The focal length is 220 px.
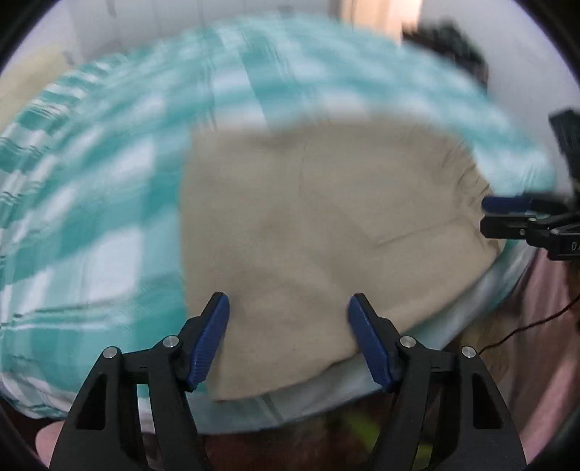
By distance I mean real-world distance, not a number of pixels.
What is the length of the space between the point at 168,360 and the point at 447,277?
0.191 meters

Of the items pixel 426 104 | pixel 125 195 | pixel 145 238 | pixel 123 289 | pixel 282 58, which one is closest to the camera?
pixel 123 289

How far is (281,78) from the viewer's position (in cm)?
36.0

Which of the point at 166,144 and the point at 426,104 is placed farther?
the point at 426,104

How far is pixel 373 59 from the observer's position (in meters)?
0.453

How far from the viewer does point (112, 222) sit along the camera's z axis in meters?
0.209

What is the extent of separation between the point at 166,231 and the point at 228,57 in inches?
21.25

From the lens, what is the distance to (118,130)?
30.3 cm

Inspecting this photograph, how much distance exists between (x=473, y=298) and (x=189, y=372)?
24.5cm

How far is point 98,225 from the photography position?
209 millimetres

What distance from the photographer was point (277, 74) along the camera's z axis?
370 mm

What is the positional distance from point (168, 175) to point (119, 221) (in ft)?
0.273

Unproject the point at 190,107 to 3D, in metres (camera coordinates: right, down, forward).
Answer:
(-0.172, -0.234, 0.318)

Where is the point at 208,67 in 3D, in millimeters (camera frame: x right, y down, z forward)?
(-198, -433, 413)

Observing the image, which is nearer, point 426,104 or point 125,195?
point 125,195

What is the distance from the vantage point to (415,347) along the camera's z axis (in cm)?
7.2

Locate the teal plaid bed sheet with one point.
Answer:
(90, 202)

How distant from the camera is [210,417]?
126mm

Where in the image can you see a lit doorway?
(373,18)

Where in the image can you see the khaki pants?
(326, 225)

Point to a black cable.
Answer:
(522, 328)
